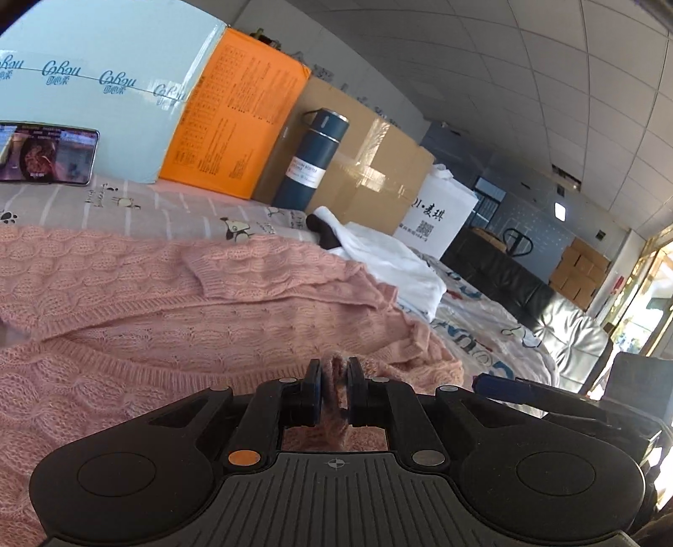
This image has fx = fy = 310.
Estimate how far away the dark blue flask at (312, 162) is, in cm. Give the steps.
Real size ≈ 6.6 cm
Edge pixels: (293, 155), (327, 168)
Apparent size = sqrt((327 - 293)^2 + (168 - 155)^2) = 36 px
Distance = focal length * real size / apparent size = 310 * 6.6 / 36 = 56.8 cm
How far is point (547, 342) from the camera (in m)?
1.458
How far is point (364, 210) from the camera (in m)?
0.749
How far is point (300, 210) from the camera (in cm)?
57.7
